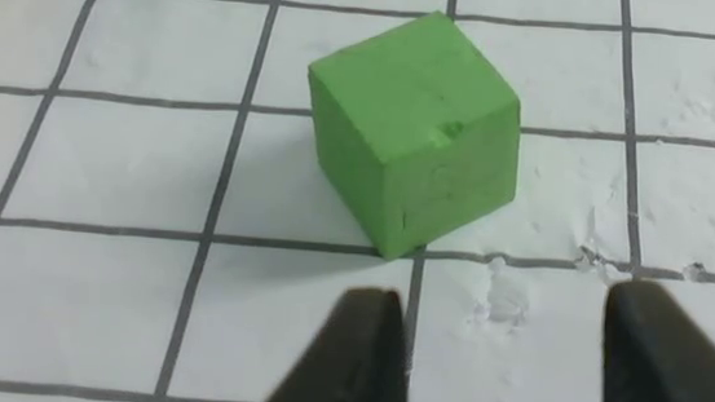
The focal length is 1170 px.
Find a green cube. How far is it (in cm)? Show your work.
Position in the image: (415, 107)
Endpoints: (373, 38), (464, 222)
Apparent span = √((464 − 373)² + (222 − 38)²) = 205 px
True span ≈ 4.6 cm
Distance from the camera = focal length × true span / apparent span = 1170 × 4.6 / 205 = 26.3 cm
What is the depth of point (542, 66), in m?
0.31
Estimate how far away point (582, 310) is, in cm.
25.2
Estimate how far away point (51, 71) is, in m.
0.30
